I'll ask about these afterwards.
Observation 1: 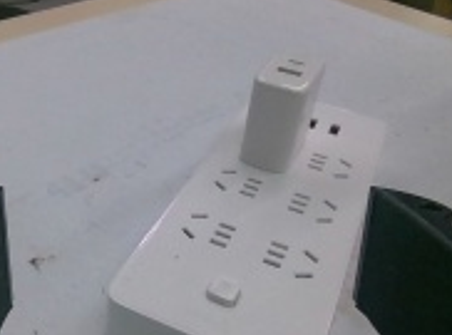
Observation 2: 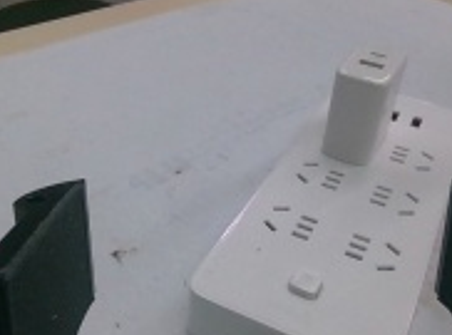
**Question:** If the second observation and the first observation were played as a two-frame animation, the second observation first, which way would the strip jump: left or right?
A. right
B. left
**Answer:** B

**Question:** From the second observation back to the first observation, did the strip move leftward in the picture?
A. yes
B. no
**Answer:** A

